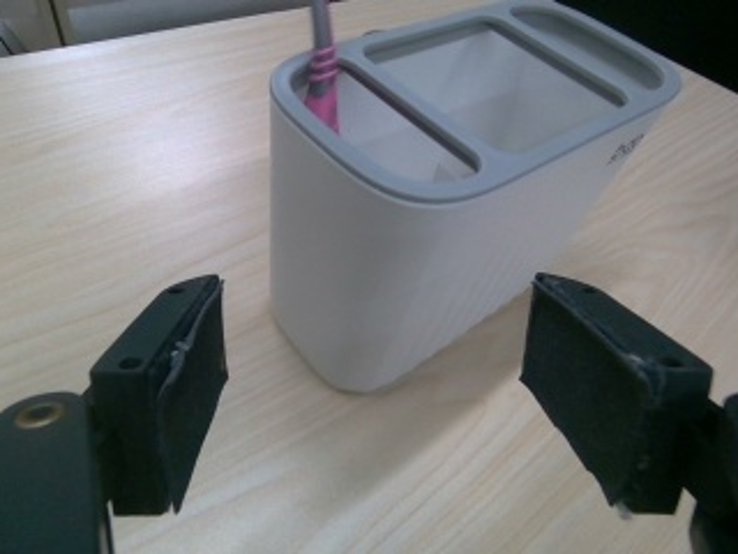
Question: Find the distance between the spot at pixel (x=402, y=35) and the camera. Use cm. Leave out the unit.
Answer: 17.8

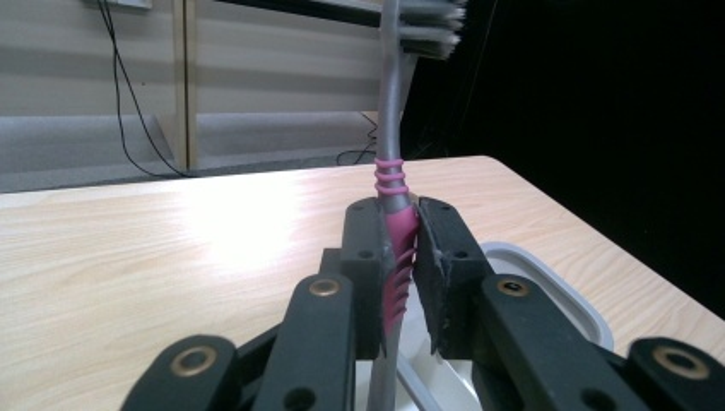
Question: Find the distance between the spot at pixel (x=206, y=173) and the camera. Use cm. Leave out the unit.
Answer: 145.9

